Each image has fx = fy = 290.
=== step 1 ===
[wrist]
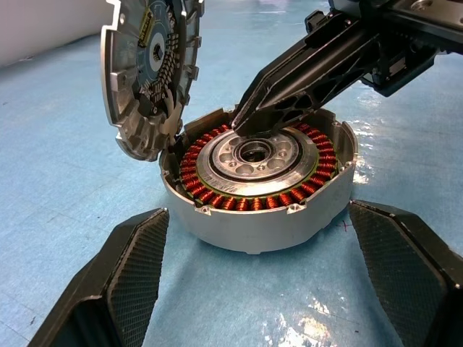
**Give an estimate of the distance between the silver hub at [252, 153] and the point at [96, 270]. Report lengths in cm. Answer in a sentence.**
A string stretched from the silver hub at [252, 153] to the point at [96, 270] would measure 9.1cm.

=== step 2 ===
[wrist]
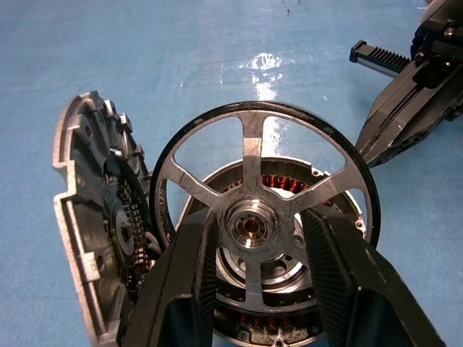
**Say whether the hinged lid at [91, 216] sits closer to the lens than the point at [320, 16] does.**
yes

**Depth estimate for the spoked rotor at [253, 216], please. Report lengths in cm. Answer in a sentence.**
The z-distance from the camera to the spoked rotor at [253, 216] is 9.8cm.

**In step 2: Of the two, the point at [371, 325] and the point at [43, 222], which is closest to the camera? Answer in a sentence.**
Between the point at [371, 325] and the point at [43, 222], the lens is nearest to the point at [371, 325].

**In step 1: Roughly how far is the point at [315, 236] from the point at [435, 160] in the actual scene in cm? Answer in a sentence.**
The point at [315, 236] and the point at [435, 160] are 8.8cm apart.

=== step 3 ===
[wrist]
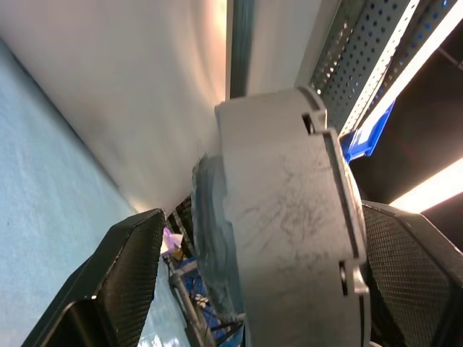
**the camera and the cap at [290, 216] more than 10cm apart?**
no

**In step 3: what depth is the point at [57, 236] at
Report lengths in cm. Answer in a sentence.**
The range from the camera to the point at [57, 236] is 28.7cm.

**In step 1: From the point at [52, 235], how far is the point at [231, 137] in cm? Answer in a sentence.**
The straight-line distance between the point at [52, 235] and the point at [231, 137] is 10.6cm.

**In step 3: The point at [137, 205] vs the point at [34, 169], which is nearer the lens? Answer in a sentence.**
Comparing the point at [137, 205] and the point at [34, 169], the smaller distance from the camera belongs to the point at [34, 169].

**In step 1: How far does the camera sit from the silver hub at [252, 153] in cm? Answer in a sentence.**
The silver hub at [252, 153] appears at a camera distance of 14.0cm.

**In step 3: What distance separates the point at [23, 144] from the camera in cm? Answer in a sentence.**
In camera coordinates, the point at [23, 144] has a depth of 30.2cm.

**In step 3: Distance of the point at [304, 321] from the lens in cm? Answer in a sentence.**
From where the picture was taken, the point at [304, 321] is about 6.8cm away.

